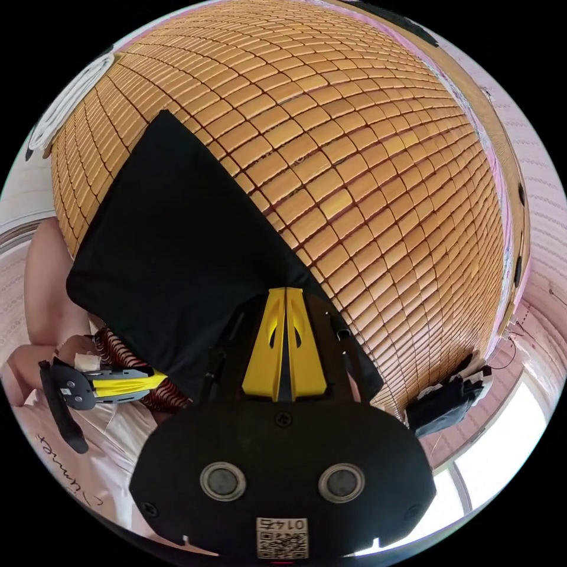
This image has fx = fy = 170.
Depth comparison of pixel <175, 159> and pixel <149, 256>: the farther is pixel <149, 256>.
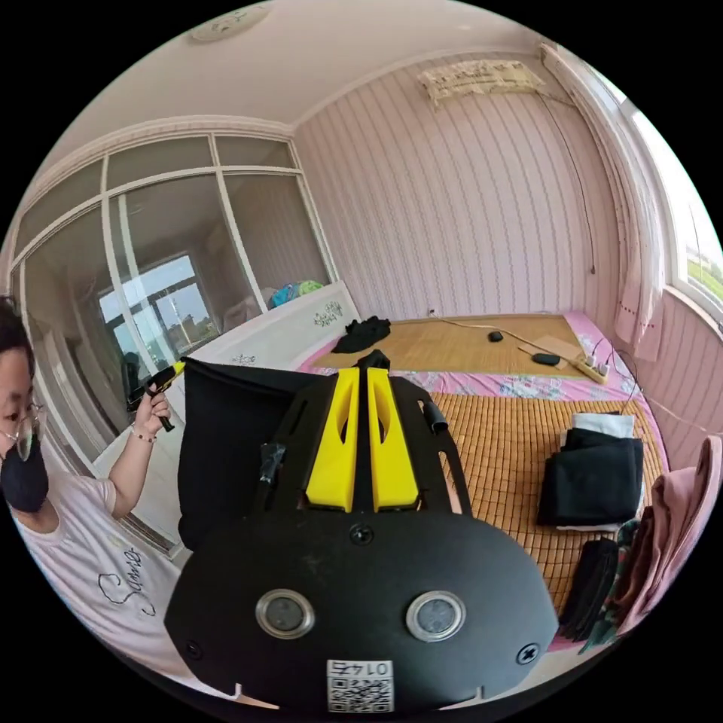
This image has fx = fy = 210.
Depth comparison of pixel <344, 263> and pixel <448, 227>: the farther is pixel <344, 263>.
